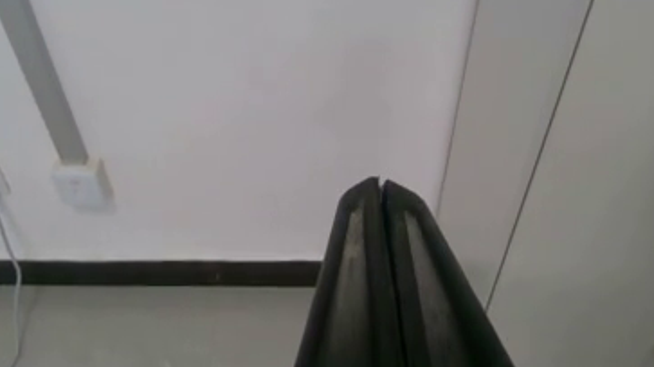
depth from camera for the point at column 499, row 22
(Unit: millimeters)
627 mm.

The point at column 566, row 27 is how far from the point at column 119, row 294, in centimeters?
91.2 cm.

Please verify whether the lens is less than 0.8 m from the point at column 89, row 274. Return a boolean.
False

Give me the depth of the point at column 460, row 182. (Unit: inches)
31.3 in.

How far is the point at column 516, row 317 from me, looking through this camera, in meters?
0.714 m.

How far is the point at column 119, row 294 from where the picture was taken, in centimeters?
109.5 cm.

